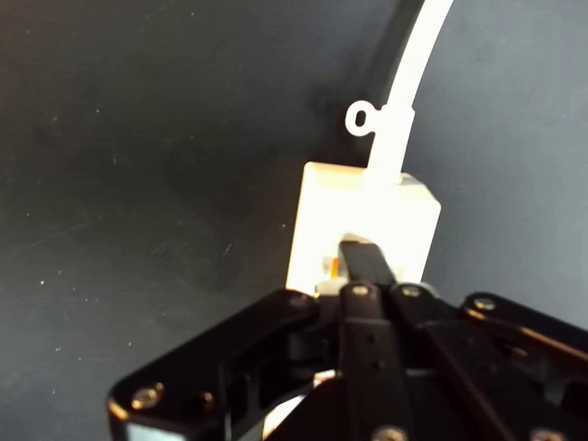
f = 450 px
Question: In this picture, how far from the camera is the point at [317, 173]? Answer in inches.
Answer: Looking through the camera, the point at [317, 173] is about 7.1in away.

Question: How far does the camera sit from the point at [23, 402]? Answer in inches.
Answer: Looking through the camera, the point at [23, 402] is about 9.5in away.

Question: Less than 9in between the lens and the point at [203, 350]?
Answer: yes

